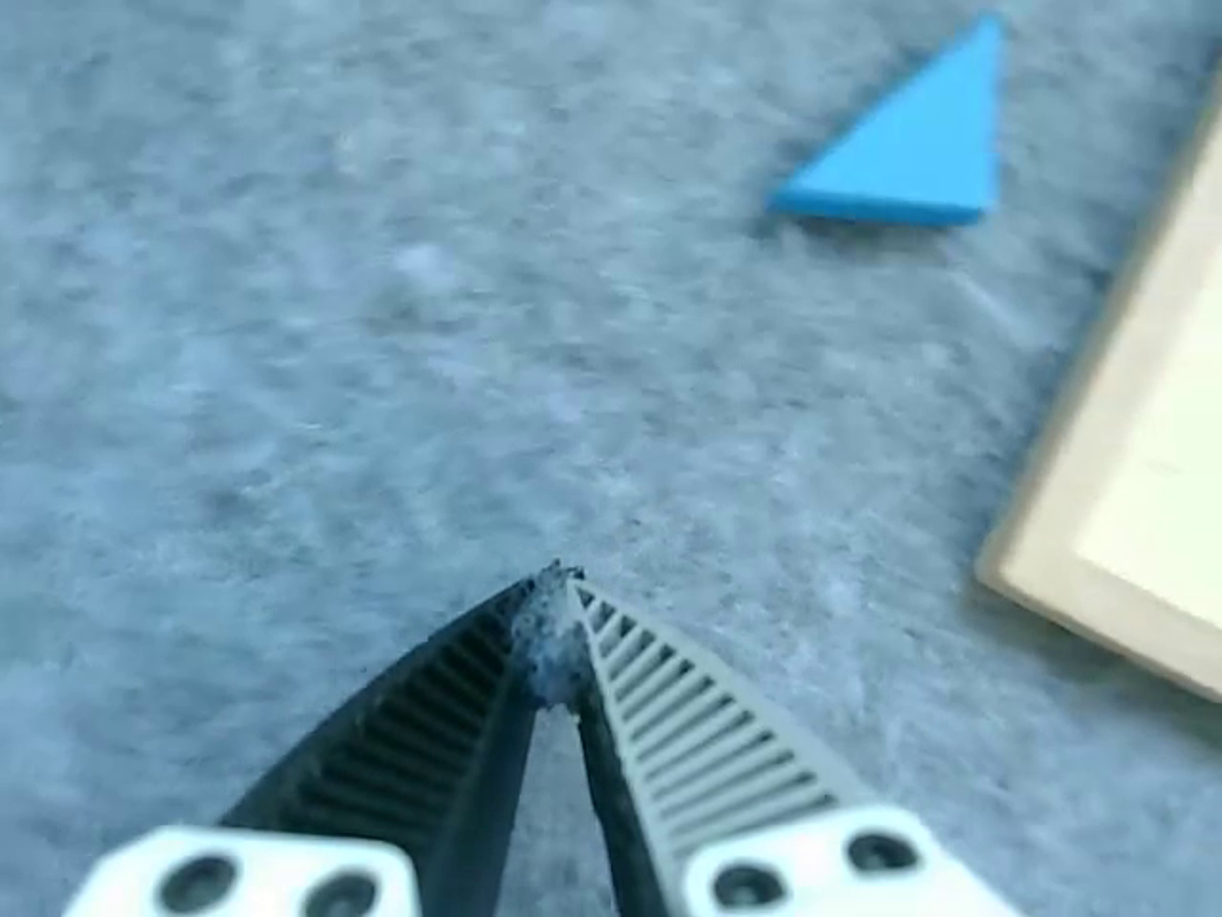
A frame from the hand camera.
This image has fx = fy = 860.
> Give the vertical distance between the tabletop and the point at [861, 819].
55 millimetres
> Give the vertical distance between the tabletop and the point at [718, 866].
58 millimetres
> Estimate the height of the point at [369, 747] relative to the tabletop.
37 millimetres
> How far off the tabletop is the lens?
132 millimetres
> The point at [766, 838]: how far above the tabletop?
56 millimetres
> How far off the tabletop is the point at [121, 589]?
0 millimetres
